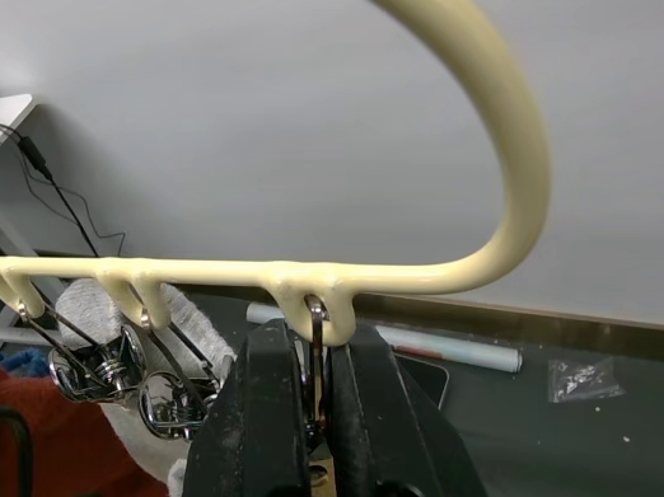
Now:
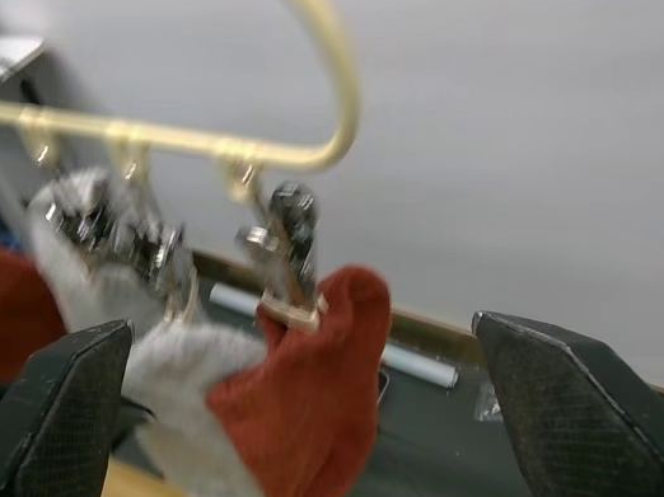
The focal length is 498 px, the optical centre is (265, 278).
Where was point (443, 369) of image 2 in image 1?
[504, 353]
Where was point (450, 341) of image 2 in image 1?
[507, 322]
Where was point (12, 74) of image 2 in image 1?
[8, 135]
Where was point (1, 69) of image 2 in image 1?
out of view
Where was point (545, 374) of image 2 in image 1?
on the gripper
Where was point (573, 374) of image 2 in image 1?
on the gripper
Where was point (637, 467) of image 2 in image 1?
on the gripper
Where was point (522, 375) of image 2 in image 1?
on the gripper
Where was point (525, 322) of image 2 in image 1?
on the gripper
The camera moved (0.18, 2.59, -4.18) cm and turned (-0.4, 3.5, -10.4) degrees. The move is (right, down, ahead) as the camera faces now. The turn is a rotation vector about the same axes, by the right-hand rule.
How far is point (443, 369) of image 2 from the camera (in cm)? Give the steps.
In image 1: (504, 353)
Lens distortion: small
With the camera's turn undone = (504, 353) rotated by (0.4, -3.5, 10.4) degrees = (451, 386)
Shift in y = 386 − 369 = 17 px
Pixels from centre = 386 − 278 = 108 px
Depth = (focal length × move down − pixels from centre × move ahead) ÷ shift = (498 × 2.59 − 108 × (-4.18)) ÷ 17 = (1289.82 − (-451.44)) ÷ 17 = 1741.26 ÷ 17 = 102.4 cm
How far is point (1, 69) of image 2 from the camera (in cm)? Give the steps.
In image 1: out of view, so can't triangulate
Depth by eye ≈ 89.1 cm
